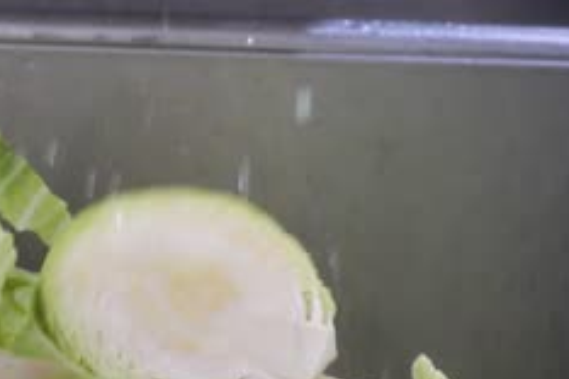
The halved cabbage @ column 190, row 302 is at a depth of 40.4 inches.
